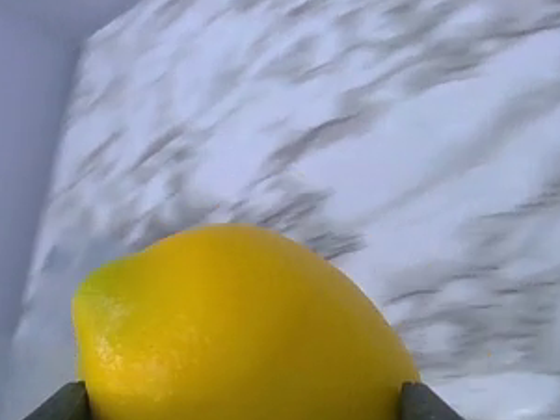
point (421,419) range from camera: 12 centimetres.
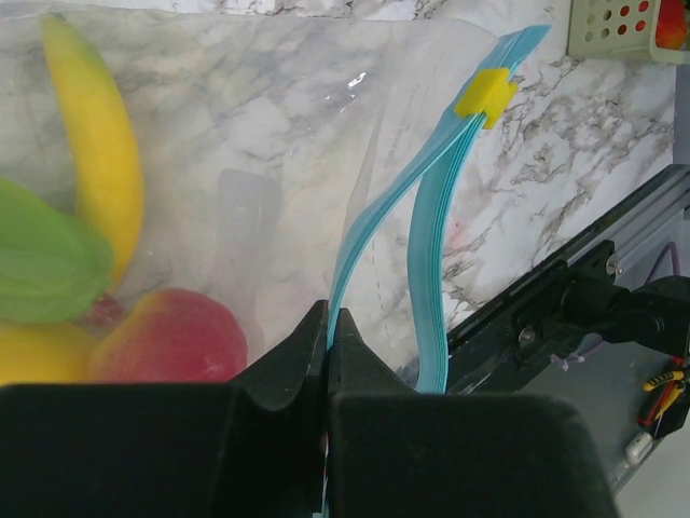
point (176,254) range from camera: 28 centimetres.
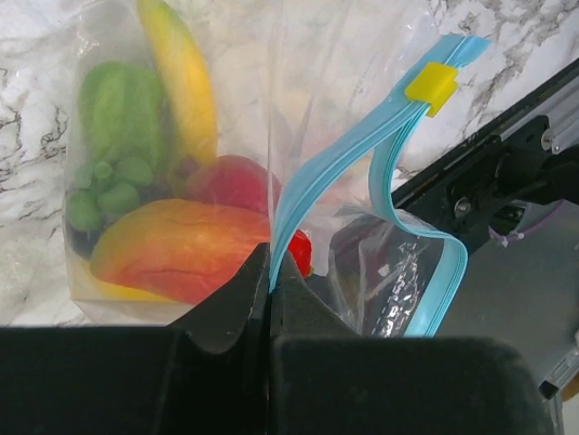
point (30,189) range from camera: 29 centimetres.
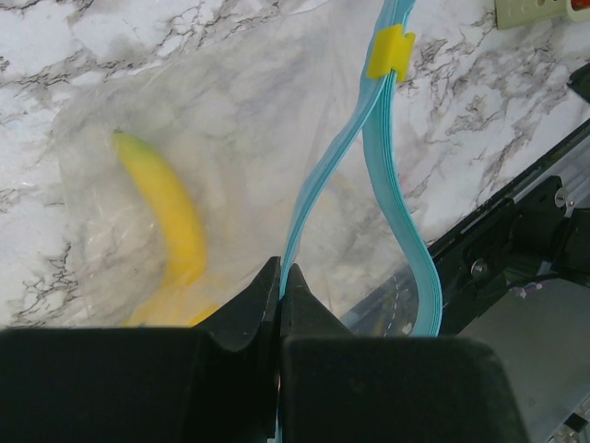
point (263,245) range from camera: 35 centimetres.
